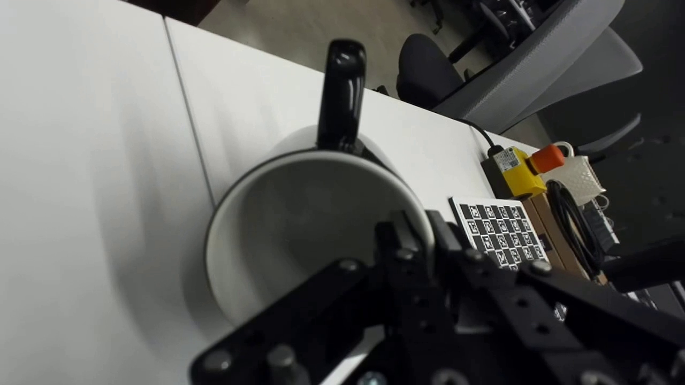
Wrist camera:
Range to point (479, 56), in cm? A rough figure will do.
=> 291 centimetres.
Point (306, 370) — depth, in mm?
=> 97 millimetres.
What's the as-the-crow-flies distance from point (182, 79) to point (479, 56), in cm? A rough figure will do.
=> 305 centimetres.
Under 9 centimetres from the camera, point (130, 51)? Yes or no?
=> No.
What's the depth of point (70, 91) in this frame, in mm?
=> 185 millimetres.
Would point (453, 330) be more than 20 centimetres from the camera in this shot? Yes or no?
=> No.
